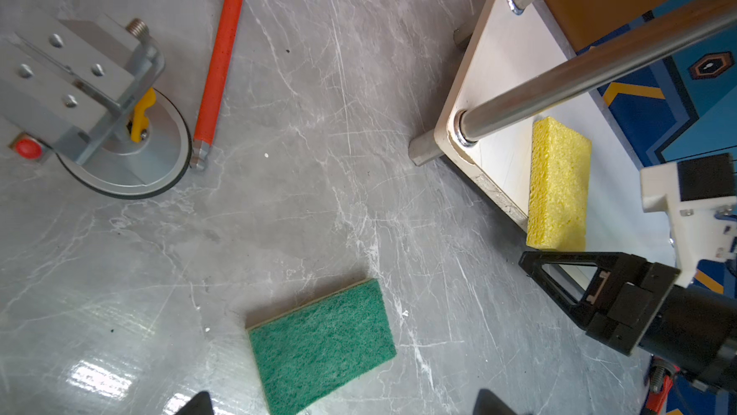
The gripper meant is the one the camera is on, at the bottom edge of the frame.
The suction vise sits 15 centimetres from the gripper's fingertips.
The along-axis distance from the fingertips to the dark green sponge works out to 10 centimetres.
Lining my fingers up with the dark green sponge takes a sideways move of 2 centimetres left.
